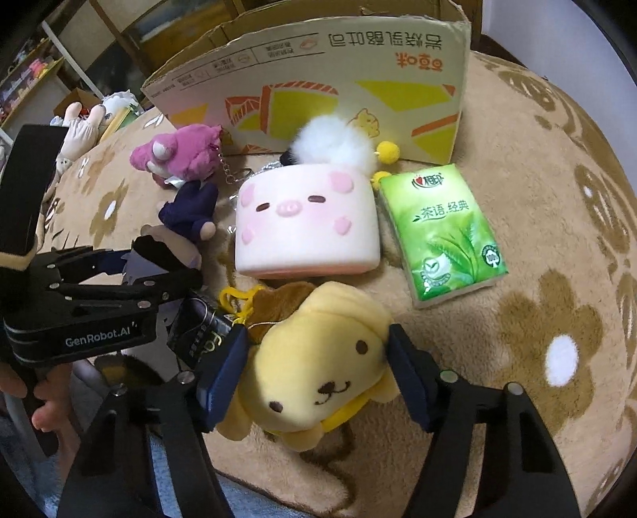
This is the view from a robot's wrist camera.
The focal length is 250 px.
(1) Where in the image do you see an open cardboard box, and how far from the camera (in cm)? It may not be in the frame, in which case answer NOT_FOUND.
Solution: [319, 68], 10.6 centimeters
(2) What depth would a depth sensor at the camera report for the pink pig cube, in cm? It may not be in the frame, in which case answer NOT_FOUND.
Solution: 10.7 centimeters
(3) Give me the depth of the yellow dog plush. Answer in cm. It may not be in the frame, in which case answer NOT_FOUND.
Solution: 9.0 centimeters
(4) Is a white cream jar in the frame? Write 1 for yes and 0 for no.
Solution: 0
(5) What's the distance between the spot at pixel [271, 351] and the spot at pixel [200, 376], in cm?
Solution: 3.3 centimeters
